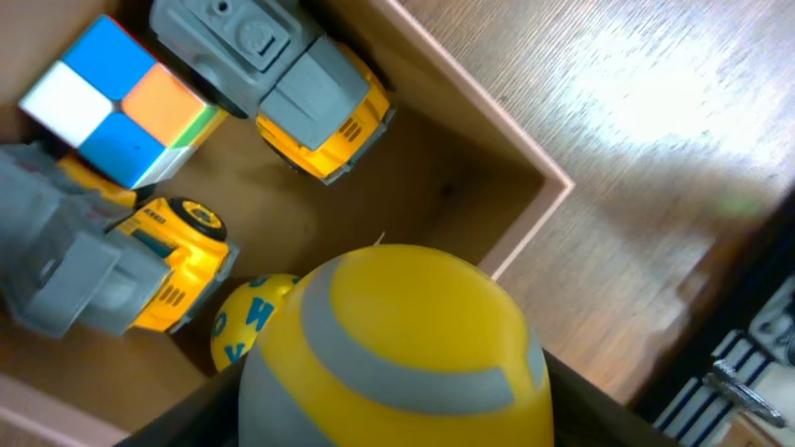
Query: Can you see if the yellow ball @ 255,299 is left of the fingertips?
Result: Yes
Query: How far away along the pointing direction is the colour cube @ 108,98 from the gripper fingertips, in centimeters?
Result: 9.6 centimeters
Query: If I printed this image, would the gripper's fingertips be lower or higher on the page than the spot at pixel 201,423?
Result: Higher
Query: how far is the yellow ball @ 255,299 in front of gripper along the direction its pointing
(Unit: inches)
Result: 3.3 inches
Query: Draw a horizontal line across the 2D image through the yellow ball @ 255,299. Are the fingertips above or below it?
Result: Below
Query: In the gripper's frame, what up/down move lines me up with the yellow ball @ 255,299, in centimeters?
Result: 4.3 centimeters down
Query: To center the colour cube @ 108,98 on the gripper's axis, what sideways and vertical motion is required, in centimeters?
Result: 11.7 centimeters to the left, 4.7 centimeters up
